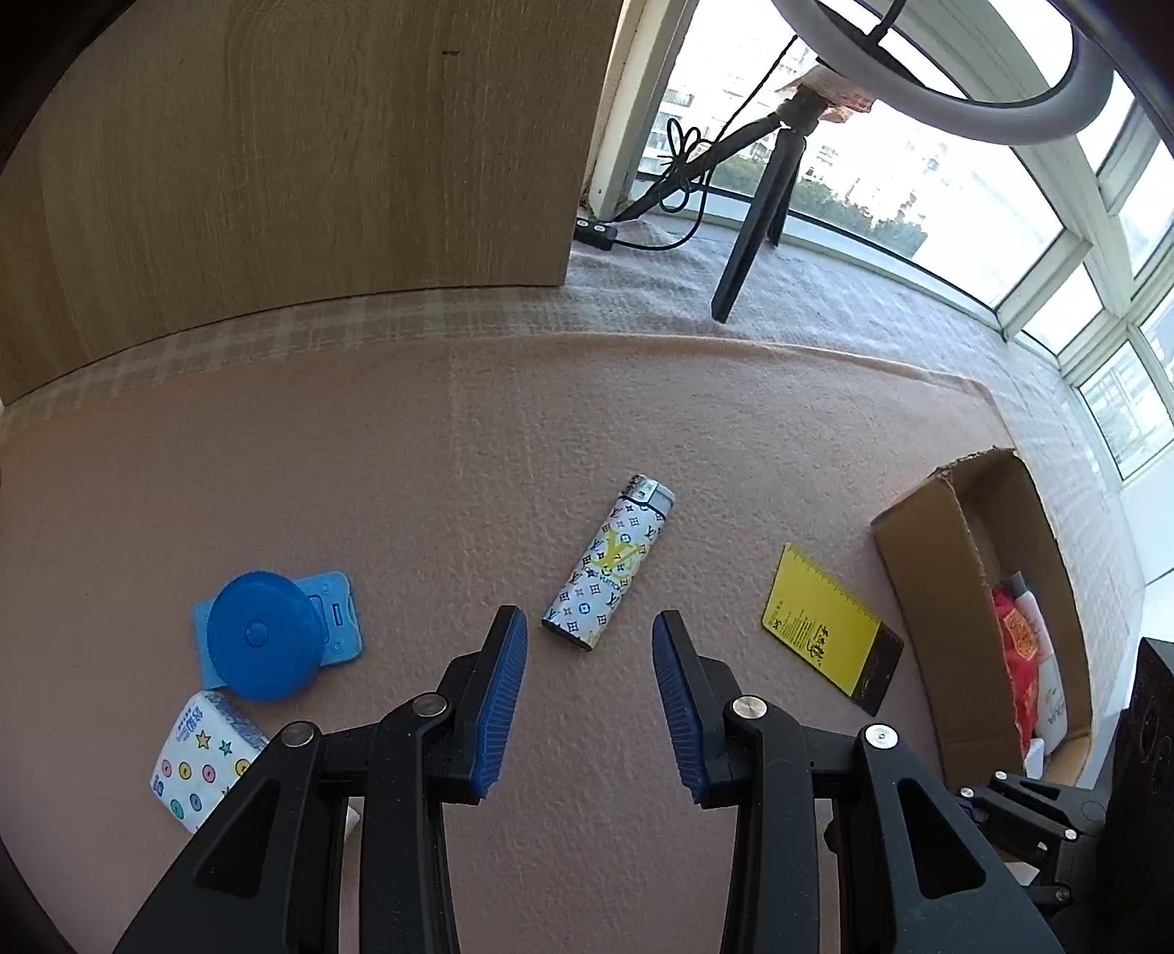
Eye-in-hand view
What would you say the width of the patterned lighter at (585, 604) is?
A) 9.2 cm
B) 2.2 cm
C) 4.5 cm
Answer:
B
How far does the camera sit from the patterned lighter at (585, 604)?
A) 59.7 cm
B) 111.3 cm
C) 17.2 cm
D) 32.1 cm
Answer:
C
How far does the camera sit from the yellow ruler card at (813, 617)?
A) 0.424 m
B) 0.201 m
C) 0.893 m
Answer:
B
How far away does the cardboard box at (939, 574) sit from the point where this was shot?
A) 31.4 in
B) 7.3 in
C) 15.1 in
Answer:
B
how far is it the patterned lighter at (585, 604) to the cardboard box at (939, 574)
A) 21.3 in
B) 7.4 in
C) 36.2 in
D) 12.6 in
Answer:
B
